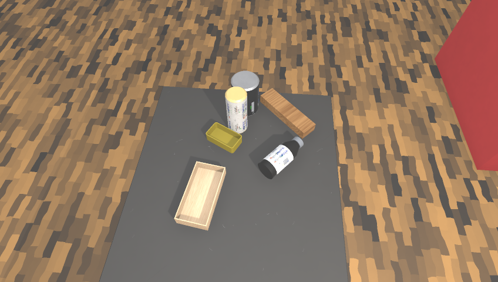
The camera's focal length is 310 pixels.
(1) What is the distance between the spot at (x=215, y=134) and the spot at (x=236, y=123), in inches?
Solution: 3.0
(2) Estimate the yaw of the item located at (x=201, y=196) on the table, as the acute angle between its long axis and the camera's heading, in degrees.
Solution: 14
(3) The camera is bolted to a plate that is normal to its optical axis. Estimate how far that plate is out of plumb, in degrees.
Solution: 56
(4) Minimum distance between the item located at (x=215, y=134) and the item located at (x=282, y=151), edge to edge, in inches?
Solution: 3.1
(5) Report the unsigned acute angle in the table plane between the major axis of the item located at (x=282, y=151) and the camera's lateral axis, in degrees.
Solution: 44
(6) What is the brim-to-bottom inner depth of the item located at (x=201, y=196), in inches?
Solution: 1.0
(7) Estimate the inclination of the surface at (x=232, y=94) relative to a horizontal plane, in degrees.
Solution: 0
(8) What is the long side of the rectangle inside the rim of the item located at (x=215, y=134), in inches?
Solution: 3.3
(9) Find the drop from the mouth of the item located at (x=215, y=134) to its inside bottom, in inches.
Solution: 0.9
